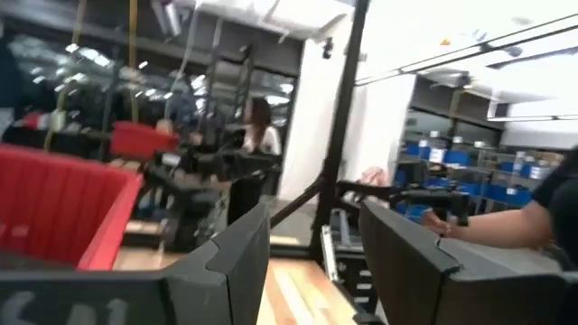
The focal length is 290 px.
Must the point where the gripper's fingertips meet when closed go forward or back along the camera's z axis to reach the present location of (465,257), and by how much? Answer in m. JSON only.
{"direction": "back", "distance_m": 0.045}

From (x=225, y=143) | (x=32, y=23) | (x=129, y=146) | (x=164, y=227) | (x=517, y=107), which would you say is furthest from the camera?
(x=517, y=107)

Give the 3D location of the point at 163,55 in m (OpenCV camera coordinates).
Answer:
(-2.163, -1.859, 4.912)

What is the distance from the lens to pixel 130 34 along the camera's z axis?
15.556 ft

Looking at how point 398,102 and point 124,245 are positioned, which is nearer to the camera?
point 124,245

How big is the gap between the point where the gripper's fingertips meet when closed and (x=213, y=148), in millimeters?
620

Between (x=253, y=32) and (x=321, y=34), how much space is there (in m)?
1.30

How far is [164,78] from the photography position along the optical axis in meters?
4.84

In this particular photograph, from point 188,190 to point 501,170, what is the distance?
6721 millimetres

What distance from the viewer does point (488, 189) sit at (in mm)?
5931

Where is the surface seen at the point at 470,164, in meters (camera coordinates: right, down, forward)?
(3.729, -0.013, 6.041)

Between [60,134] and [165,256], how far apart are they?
449.6 centimetres

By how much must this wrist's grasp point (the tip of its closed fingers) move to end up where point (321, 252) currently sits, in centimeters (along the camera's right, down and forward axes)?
(8.2, 24.0, 76.2)

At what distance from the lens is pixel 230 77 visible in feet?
16.94

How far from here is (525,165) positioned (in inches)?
214.36

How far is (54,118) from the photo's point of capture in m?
3.96

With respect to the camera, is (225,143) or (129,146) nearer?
(225,143)

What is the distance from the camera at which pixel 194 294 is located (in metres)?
0.04

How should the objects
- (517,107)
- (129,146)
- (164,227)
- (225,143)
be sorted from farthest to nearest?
(517,107)
(129,146)
(164,227)
(225,143)

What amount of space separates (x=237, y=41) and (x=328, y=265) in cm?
533.5

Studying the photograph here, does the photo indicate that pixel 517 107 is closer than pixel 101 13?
No

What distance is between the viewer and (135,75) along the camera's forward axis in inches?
185.80

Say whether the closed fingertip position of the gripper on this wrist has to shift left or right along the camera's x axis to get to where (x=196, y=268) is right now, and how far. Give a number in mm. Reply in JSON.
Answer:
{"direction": "left", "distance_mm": 30}

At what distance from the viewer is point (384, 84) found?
5509 millimetres

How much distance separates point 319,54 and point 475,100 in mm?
3362

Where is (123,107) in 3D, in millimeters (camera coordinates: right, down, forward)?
(-2646, -908, 4582)

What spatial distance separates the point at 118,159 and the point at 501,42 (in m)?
4.70
